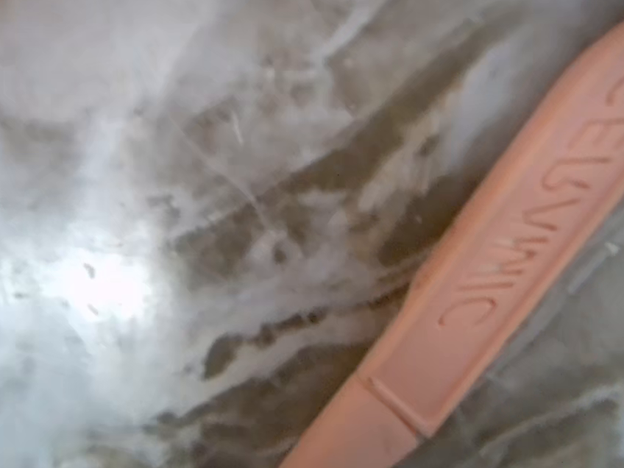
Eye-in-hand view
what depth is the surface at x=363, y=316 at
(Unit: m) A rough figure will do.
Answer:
0.09
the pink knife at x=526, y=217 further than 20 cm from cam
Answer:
No.
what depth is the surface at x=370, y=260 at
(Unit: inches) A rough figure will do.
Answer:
3
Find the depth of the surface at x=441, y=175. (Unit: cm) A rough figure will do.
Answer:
8
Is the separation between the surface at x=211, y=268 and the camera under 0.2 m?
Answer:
Yes.
